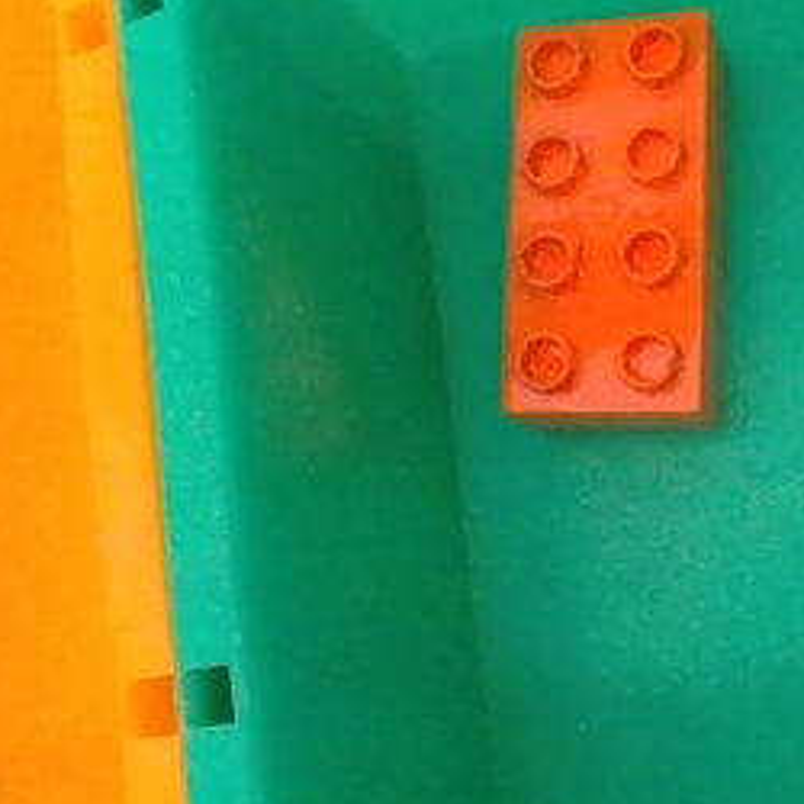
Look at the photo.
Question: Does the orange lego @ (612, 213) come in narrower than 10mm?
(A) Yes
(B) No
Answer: B

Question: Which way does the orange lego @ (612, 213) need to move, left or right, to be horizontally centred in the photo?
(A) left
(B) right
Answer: A

